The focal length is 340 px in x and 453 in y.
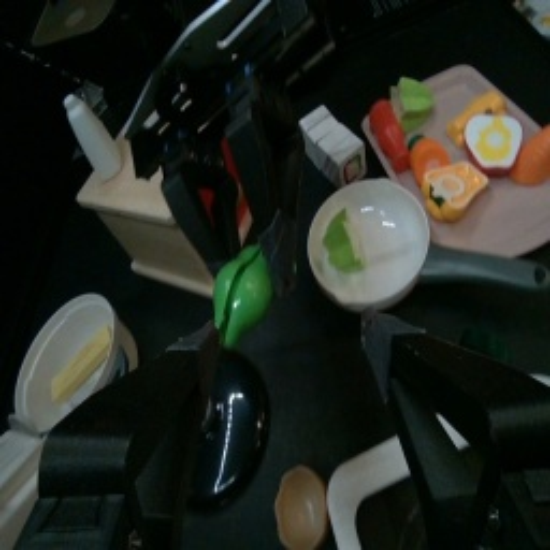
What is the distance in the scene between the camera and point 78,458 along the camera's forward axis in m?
0.07

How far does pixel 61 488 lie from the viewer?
0.07 meters

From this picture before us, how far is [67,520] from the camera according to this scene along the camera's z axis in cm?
7.0

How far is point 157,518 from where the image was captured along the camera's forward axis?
100mm

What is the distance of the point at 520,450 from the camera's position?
0.07 meters
